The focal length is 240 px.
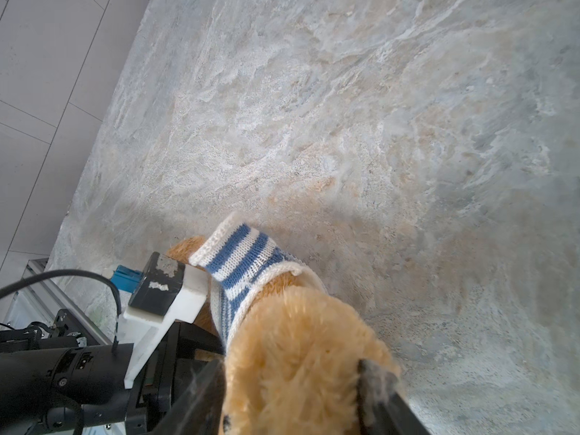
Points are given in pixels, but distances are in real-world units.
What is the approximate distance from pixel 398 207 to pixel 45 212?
74.7 cm

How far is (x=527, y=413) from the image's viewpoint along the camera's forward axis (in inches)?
7.10

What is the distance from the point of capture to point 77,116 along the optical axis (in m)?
0.575

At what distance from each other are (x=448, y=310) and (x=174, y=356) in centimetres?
23.9

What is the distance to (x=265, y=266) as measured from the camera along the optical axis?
157 millimetres

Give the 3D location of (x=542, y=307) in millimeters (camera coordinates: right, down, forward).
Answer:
(199, 66, 193)

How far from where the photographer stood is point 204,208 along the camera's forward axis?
0.366 m

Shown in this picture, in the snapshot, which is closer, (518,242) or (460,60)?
(518,242)

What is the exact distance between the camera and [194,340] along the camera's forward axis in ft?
0.710

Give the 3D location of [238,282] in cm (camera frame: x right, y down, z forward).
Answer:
(-3.4, 4.1, 15.9)

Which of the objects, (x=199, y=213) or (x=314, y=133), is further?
(x=199, y=213)

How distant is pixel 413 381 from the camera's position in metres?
0.213

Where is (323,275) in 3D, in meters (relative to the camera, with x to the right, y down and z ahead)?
(0.036, 0.061, 0.269)

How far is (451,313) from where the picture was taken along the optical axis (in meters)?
0.215

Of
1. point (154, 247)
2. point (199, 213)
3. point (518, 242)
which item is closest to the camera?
point (518, 242)

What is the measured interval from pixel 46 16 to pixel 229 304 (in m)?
0.706

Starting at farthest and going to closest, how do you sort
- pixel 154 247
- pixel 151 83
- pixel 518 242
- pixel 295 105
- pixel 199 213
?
pixel 151 83
pixel 154 247
pixel 199 213
pixel 295 105
pixel 518 242

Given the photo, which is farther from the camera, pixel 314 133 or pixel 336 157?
pixel 314 133

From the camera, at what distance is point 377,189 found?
268 millimetres

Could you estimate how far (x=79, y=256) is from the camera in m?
0.476

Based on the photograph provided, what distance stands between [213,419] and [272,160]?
29.4cm

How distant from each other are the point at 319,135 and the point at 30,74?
61.3 cm

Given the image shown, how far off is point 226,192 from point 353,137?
0.186m
